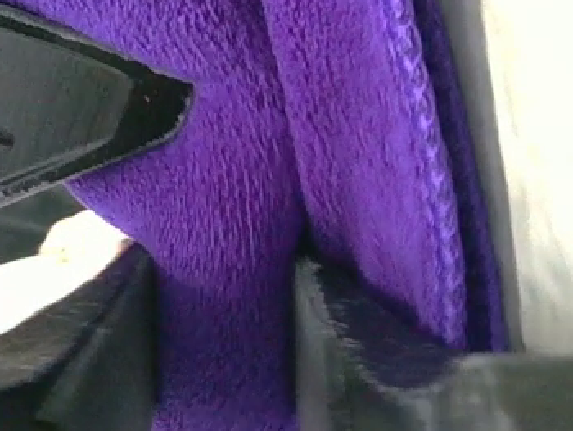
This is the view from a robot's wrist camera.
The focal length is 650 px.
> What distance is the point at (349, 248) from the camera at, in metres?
around 0.115 m
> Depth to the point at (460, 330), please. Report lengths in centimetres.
around 9.4 cm
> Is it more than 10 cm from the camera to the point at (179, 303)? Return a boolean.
true
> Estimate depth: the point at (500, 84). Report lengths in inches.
around 3.0 in
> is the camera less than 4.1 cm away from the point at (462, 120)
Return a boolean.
false
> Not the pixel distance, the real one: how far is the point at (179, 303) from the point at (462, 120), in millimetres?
around 71 mm
